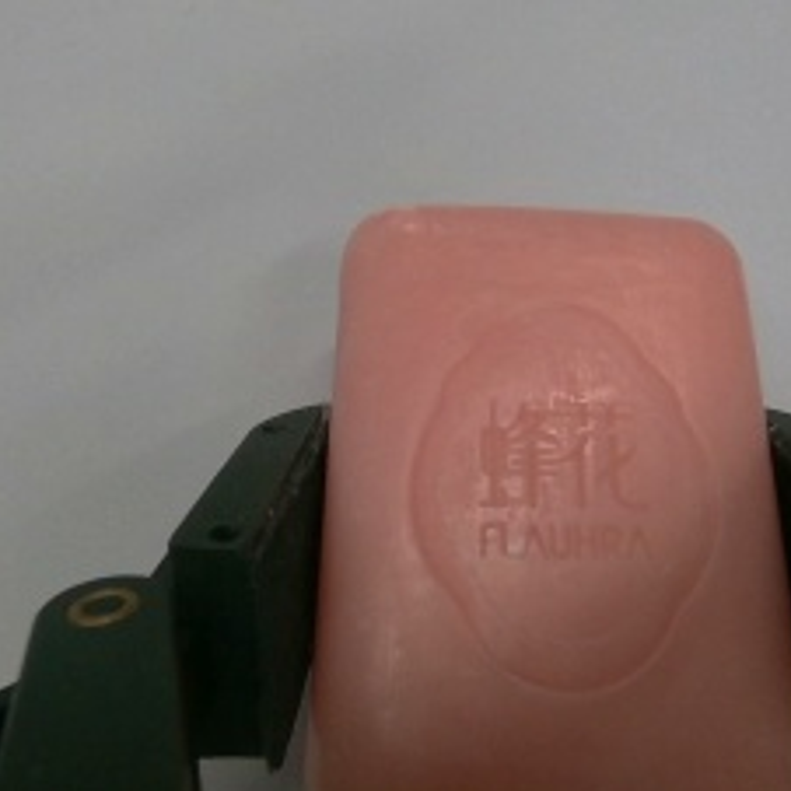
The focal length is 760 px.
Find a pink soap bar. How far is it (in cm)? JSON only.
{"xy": [561, 694], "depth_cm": 7.0}
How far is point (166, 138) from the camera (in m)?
0.131
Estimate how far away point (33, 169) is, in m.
0.127
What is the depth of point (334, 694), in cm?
7.2
